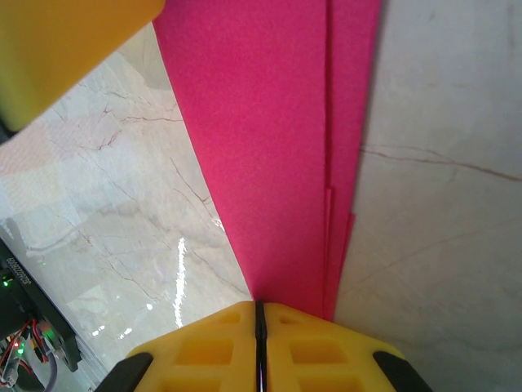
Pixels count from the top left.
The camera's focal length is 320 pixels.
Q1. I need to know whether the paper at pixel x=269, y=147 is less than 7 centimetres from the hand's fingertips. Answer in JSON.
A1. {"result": true}

